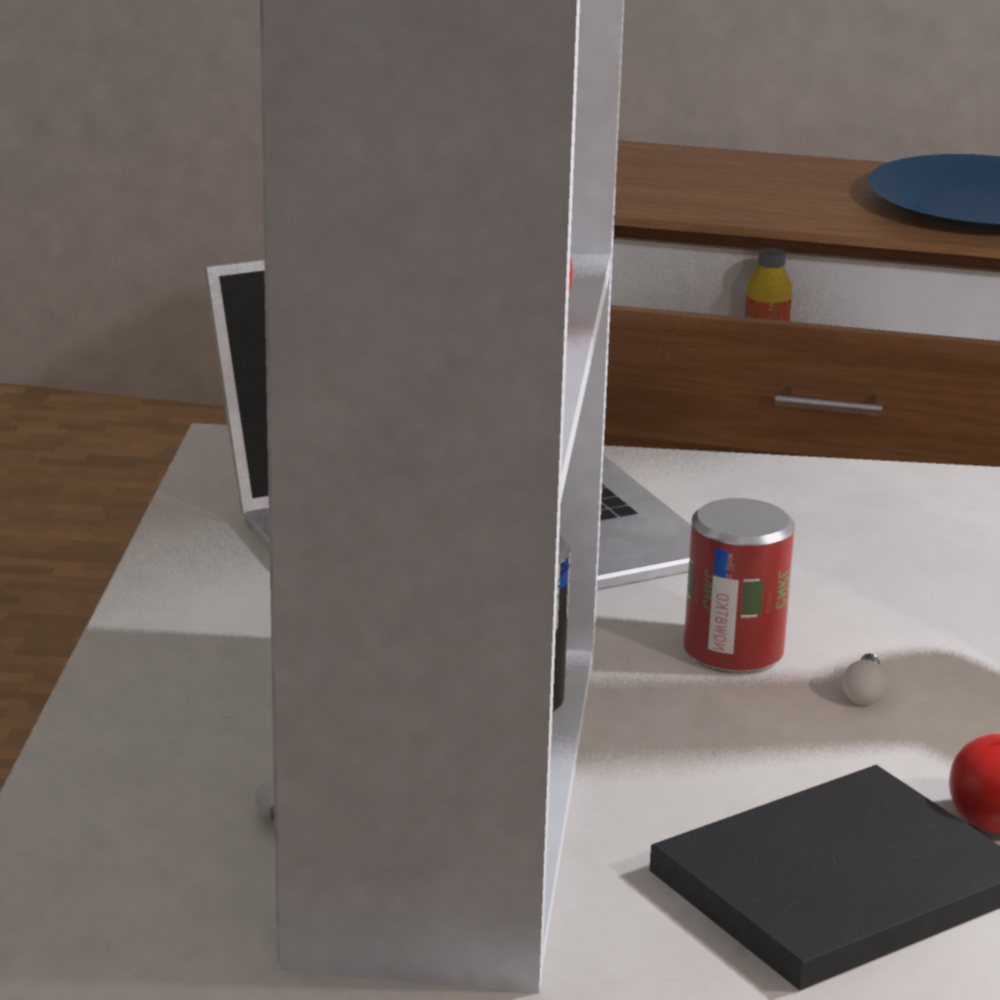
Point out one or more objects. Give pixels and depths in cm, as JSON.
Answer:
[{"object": "can", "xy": [738, 585], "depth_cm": 167.4}, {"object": "box", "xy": [834, 874], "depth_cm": 143.6}]

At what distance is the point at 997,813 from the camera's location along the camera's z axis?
149.3 centimetres

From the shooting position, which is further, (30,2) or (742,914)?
(30,2)

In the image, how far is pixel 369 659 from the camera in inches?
50.27

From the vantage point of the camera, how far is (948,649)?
1.750 metres

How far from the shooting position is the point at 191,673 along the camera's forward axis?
66.47 inches

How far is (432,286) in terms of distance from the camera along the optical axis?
1184mm

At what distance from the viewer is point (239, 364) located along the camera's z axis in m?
1.907

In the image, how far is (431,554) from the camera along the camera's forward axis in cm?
124.6

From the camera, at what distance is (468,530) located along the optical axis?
1238 mm

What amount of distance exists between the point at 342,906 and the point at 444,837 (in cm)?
7.8

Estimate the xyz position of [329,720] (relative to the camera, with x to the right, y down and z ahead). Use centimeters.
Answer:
(-9.4, 12.1, 129.6)

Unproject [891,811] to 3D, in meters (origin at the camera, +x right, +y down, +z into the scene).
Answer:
(0.250, 0.199, 1.504)

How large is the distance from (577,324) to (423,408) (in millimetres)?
263

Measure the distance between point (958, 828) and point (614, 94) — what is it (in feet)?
1.704

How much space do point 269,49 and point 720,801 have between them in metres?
0.635

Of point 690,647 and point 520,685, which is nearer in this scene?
point 520,685
